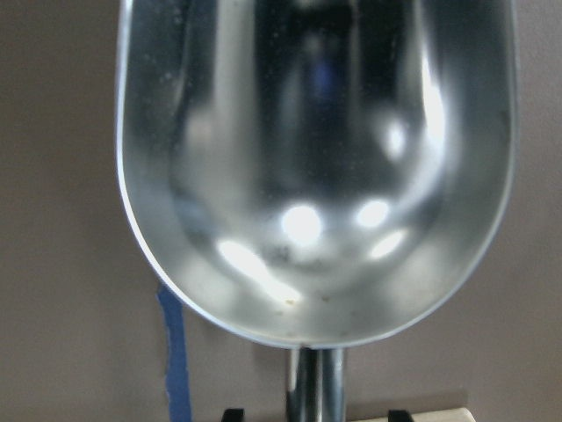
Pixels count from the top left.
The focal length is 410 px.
depth of the point at (538, 251)
Roughly 167 millimetres
Depth comparison between the point at (169, 369) and the point at (366, 229): which is farther?
The point at (169, 369)
What is the depth value of the point at (141, 316)?
Roughly 163 millimetres
If I'm looking through this camera, how far away is the point at (203, 122)?
Roughly 121 millimetres
How far are the point at (169, 369) and the point at (203, 122) from each other?
Roughly 112 millimetres
Which of these two is further from the camera: the point at (404, 169), the point at (469, 300)?
The point at (469, 300)
What is the direct line distance between the point at (469, 300) and the point at (538, 251)?
Roughly 34 millimetres
Give me the direct distance from the point at (141, 316) to the point at (366, 229).
Roughly 97 millimetres
